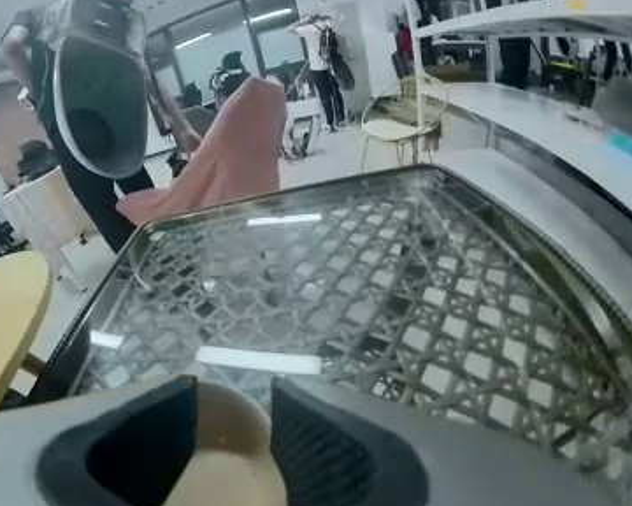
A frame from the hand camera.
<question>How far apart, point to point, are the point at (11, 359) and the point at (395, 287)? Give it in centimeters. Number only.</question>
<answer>40.7</answer>
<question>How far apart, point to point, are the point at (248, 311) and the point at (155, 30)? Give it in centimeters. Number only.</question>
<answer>563.7</answer>
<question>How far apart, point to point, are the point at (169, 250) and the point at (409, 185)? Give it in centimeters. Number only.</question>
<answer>43.0</answer>
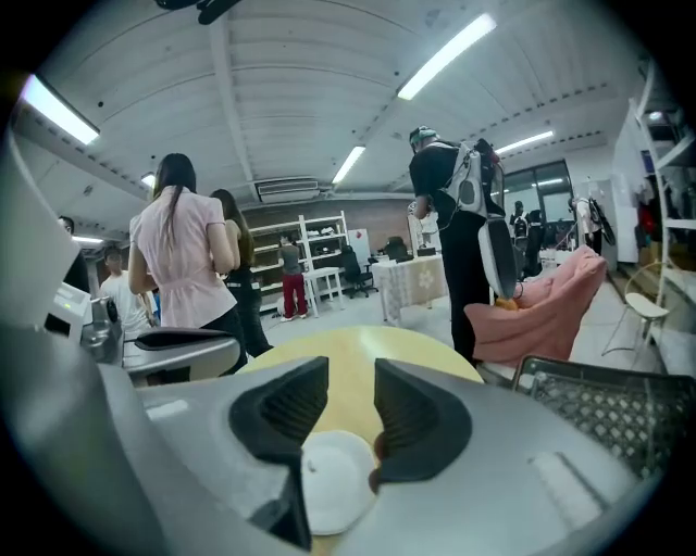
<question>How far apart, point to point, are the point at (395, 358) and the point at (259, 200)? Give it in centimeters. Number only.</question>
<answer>415.6</answer>
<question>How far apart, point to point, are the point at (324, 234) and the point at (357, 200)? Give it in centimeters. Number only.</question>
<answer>154.3</answer>
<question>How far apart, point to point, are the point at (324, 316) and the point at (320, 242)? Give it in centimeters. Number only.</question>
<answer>188.6</answer>
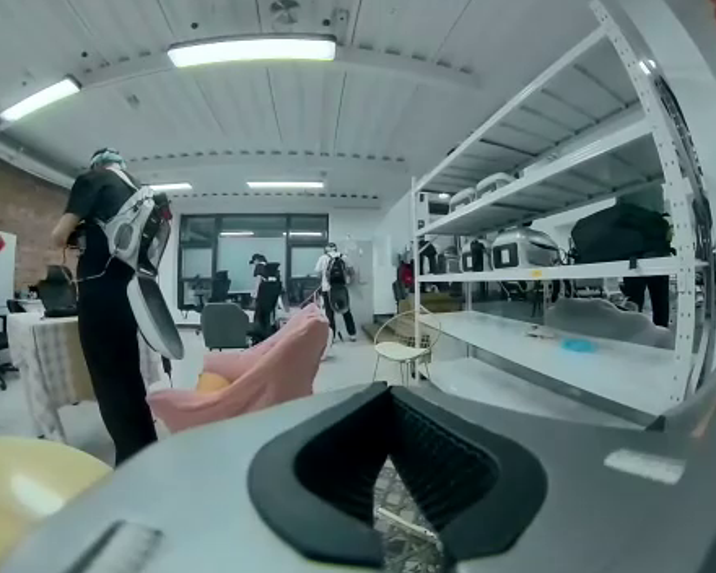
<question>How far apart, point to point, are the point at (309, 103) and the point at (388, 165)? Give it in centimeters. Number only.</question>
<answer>169.3</answer>
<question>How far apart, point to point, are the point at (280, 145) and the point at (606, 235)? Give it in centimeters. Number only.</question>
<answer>342.4</answer>
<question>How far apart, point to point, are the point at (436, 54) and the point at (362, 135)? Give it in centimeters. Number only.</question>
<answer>146.3</answer>
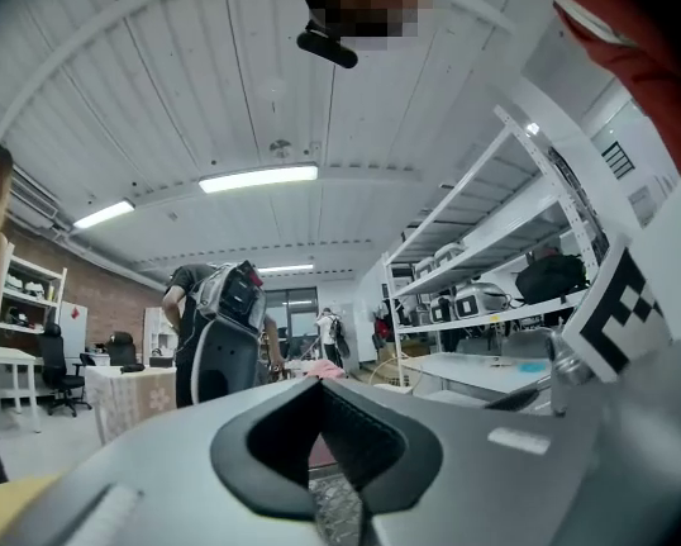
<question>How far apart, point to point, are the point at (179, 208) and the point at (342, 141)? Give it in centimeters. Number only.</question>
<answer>230.8</answer>
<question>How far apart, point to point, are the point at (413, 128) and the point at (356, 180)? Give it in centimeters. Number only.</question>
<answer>82.7</answer>
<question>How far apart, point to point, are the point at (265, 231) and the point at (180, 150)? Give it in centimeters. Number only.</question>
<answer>185.4</answer>
